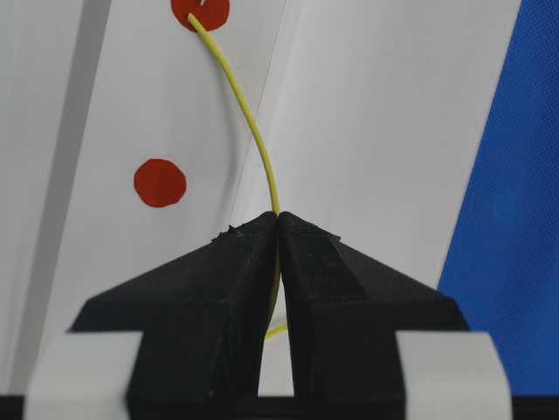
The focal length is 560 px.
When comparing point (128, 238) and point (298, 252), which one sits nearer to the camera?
point (298, 252)

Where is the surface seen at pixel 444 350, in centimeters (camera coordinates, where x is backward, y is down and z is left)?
(-6.8, 1.8, -2.1)

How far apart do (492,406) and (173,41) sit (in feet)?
0.47

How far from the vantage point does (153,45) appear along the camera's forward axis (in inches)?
6.79

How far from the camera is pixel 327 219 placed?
22.0 cm

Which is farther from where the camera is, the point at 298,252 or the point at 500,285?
the point at 500,285

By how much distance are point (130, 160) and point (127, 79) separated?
0.083 feet

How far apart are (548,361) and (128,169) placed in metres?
0.19

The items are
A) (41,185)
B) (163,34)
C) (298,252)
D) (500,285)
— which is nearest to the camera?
(298,252)

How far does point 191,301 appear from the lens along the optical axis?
77 millimetres

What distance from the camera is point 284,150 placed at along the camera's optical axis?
21.5 centimetres

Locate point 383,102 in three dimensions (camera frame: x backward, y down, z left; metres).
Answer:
(-0.217, -0.040, -0.044)

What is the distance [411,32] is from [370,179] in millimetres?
59

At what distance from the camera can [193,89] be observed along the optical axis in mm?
176

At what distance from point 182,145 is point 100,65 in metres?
0.04

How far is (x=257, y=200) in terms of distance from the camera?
8.49 inches

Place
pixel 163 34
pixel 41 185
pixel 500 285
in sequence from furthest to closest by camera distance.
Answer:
pixel 500 285 > pixel 41 185 > pixel 163 34

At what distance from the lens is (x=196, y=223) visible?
0.603 ft

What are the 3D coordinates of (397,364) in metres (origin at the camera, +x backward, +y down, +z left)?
(-0.066, 0.019, -0.015)

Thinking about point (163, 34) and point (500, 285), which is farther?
point (500, 285)

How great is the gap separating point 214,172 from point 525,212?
132mm

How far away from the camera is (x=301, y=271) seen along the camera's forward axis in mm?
103

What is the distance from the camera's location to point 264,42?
0.577 feet
